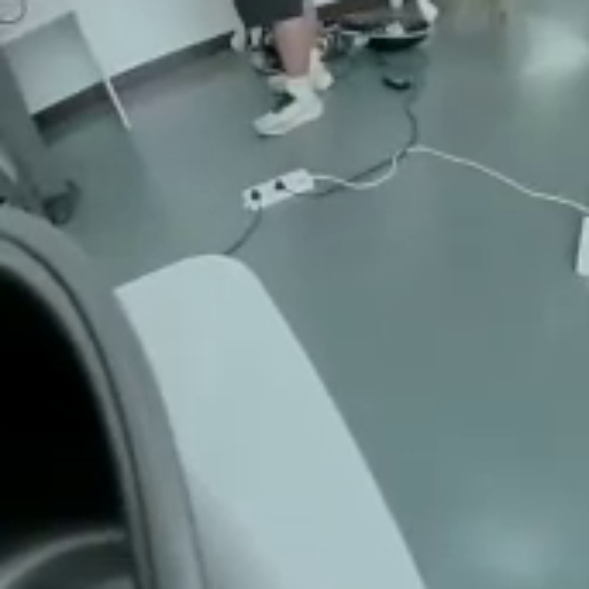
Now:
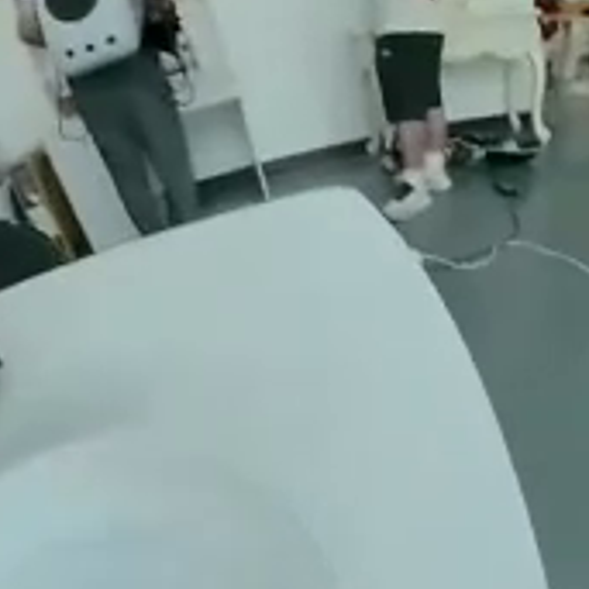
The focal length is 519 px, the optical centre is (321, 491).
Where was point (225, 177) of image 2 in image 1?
[68, 101]
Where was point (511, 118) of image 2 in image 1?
out of view
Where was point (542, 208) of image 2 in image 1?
[437, 97]
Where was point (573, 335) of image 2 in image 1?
[494, 262]
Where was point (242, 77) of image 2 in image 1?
out of view
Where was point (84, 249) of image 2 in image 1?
out of view
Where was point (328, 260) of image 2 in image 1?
[231, 477]
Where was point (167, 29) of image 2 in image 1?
out of view
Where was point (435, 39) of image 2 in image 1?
out of view
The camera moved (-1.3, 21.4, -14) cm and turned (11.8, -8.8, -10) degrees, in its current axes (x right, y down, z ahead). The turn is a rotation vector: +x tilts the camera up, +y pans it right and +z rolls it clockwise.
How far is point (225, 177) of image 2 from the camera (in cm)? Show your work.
Same point in image 1: (68, 101)
Lens distortion: too large to triangulate
Estimated depth ≈ 298.3 cm
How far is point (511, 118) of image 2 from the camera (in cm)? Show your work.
Same point in image 1: out of view, so can't triangulate
Estimated depth ≈ 285.3 cm
